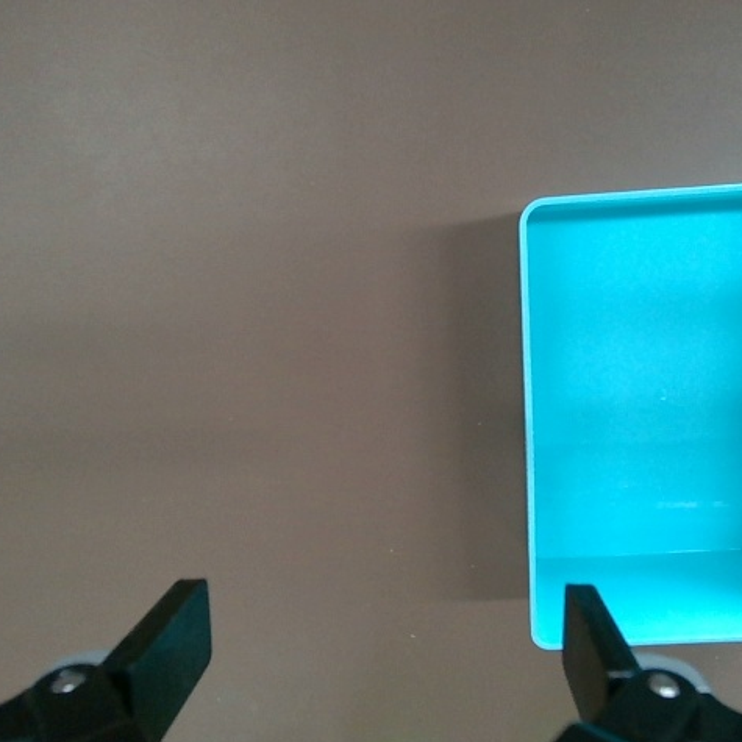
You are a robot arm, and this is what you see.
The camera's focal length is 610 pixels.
EE-frame delta to the bin at pixel x=677, y=391 ... Right 0.212 m, up 0.011 m, forward 0.325 m.
